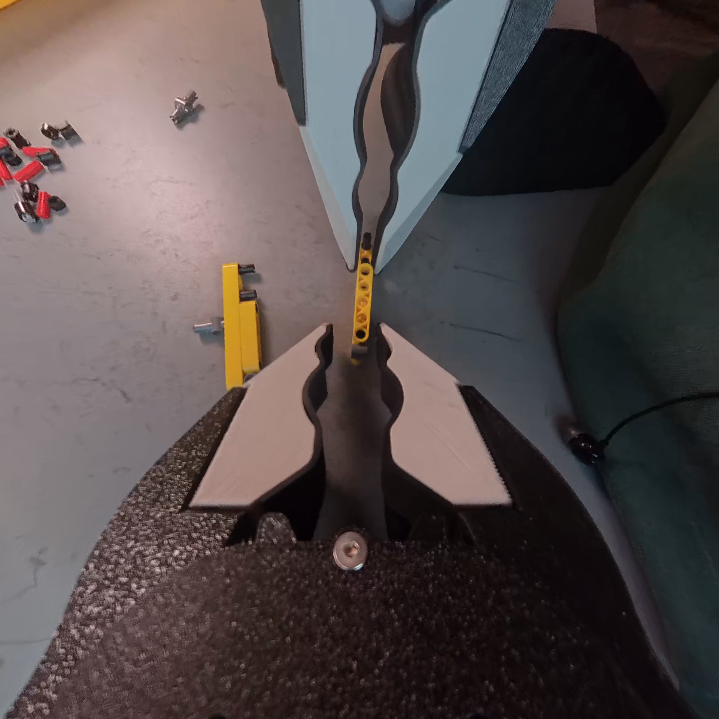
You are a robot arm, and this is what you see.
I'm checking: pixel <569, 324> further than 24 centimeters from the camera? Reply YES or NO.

NO

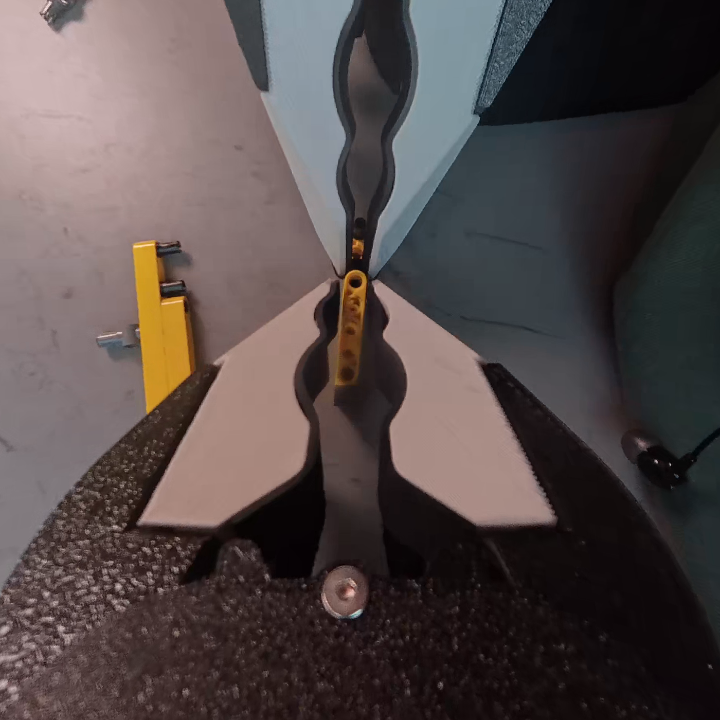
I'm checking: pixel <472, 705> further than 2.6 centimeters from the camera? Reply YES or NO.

YES

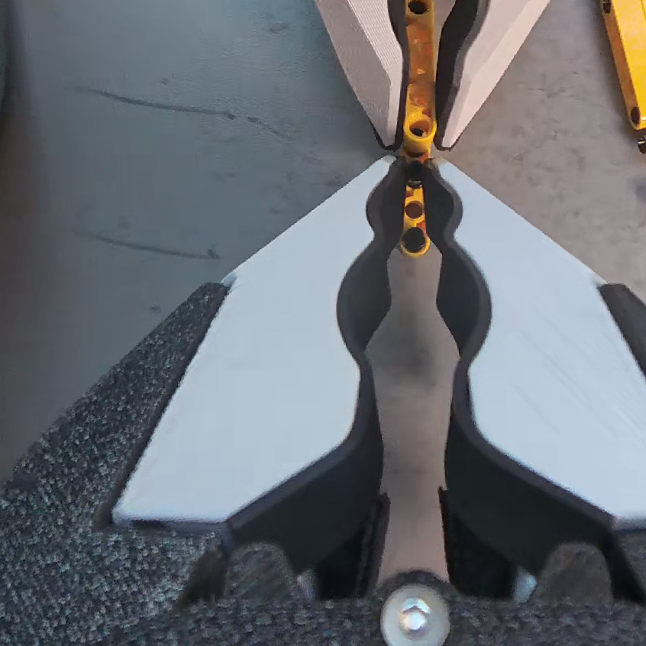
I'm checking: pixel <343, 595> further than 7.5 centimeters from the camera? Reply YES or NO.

YES

